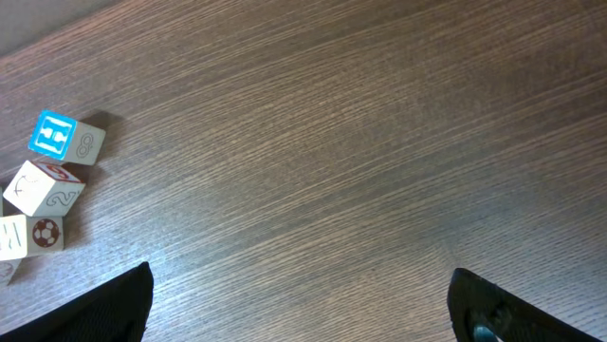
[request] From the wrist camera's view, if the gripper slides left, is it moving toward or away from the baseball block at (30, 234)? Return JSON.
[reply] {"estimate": "toward"}
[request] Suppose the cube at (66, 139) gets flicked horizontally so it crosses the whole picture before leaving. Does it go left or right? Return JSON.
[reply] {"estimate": "right"}
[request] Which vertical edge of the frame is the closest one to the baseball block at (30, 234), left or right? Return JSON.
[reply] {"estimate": "left"}
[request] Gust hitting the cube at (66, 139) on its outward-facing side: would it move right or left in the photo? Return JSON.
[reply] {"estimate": "right"}
